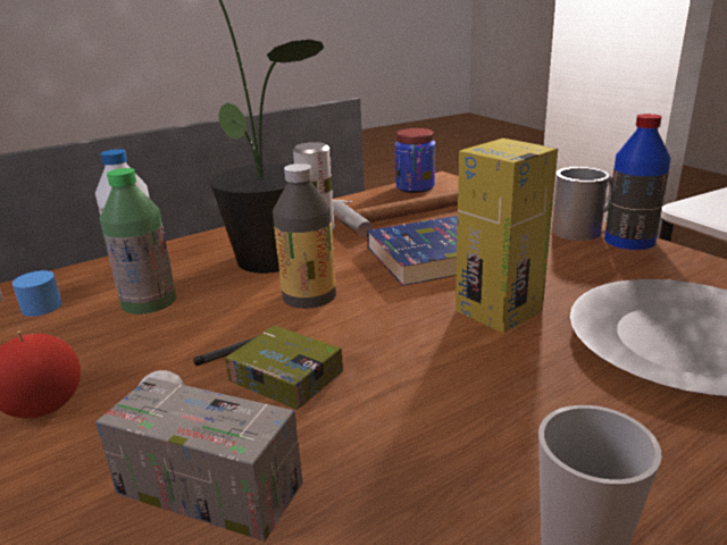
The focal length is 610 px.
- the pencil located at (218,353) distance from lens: 626 millimeters
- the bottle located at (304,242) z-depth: 684 millimeters
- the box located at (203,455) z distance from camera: 404 millimeters
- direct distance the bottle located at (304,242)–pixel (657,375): 381 millimeters
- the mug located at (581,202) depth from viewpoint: 846 millimeters
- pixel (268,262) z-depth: 806 millimeters
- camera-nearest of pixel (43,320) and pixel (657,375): pixel (657,375)
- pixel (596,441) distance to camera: 379 millimeters
